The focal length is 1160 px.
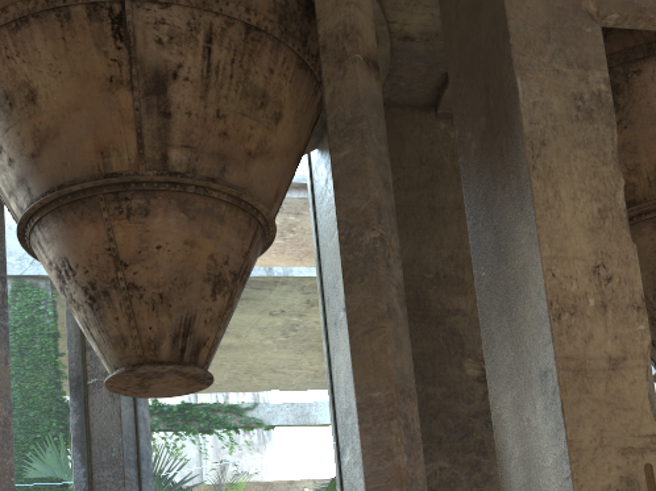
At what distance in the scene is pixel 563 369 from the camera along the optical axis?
644 centimetres

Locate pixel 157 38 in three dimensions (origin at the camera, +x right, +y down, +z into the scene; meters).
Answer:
(-1.17, -1.40, 8.70)

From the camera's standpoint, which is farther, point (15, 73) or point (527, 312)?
point (15, 73)

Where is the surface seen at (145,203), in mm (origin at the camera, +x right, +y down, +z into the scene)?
(-1302, -278, 8711)

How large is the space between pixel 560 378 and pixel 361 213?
2342mm

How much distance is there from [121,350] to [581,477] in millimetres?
3952

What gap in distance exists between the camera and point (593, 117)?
7169 mm

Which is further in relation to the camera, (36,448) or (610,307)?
(36,448)

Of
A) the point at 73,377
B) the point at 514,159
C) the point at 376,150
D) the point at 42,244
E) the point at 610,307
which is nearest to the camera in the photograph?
the point at 610,307

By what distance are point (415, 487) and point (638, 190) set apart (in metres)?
3.73

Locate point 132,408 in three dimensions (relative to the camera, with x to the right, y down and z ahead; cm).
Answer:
(-194, 161, 1158)

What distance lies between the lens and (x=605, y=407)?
6397 mm

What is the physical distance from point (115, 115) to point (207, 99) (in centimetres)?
66

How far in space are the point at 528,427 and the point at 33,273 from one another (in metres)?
42.3

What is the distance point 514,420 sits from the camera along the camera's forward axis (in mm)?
7028

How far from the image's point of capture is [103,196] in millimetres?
8716

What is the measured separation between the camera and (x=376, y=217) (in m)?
8.22

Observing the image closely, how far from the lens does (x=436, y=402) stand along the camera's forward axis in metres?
10.0

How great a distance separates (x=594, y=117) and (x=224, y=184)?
298 centimetres

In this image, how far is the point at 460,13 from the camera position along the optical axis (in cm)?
817

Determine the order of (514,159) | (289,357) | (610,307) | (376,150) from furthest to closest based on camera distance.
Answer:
(289,357)
(376,150)
(514,159)
(610,307)

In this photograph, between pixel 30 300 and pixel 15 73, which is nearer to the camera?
pixel 15 73

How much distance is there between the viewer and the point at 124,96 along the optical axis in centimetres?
867
